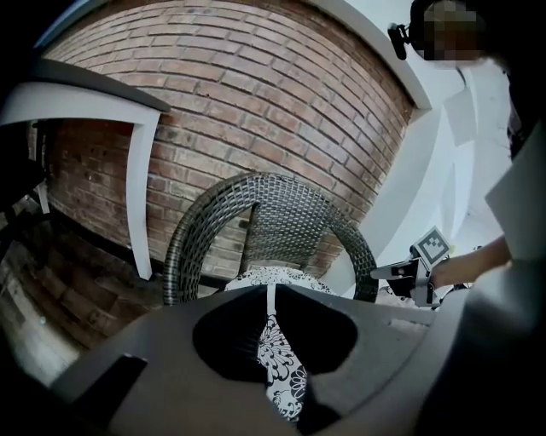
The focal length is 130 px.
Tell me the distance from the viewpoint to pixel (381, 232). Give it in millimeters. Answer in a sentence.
Pixel (381, 232) is at a depth of 527 mm.
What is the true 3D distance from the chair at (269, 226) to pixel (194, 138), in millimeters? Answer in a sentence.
The chair at (269, 226) and pixel (194, 138) are 372 mm apart.
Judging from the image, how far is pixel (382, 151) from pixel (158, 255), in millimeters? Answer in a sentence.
The direct distance between pixel (382, 151) and pixel (158, 255) works out to 1216 mm.
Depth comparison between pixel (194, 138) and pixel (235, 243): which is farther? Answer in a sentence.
Comparing how far pixel (194, 138) and pixel (235, 243) are from the camera, the farther is pixel (235, 243).
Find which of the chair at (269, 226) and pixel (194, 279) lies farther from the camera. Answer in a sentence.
Seen from the camera, of the chair at (269, 226) and pixel (194, 279) the further one is the chair at (269, 226).
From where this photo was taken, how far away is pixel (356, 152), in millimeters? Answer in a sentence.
Pixel (356, 152) sits 462 mm from the camera.
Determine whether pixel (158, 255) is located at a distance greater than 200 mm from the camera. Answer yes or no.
yes
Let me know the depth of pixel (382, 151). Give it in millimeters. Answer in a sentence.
From where the picture was taken, pixel (382, 151) is about 478 mm away.
